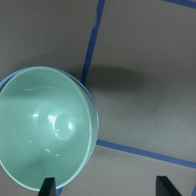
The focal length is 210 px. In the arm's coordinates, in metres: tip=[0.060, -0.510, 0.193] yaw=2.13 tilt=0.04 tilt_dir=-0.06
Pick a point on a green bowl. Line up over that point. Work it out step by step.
Green bowl: at (42, 127)
Going straight down, the gripper lands at: (99, 127)
Gap right in the picture ≈ -0.091 m
Gap up in the picture ≈ 0.006 m
Picture right, in the arm's axes = (cos(yaw), sin(yaw)) = (cos(2.13), sin(2.13)) = (-0.531, 0.848)
Picture up, in the arm's axes = (-sin(yaw), cos(yaw)) = (-0.848, -0.531)
Move = gap right × picture right + gap up × picture up = -0.091 × (-0.531, 0.848) + 0.006 × (-0.848, -0.531) = (0.043, -0.080) m
New position = tip + move = (0.060, -0.510) + (0.043, -0.080) = (0.103, -0.590) m
Distance to move = √(0.043² + (-0.080)²) = 0.091 m
Lined up already (within 0.02 m)? 0.091 ≥ 0.02, so no
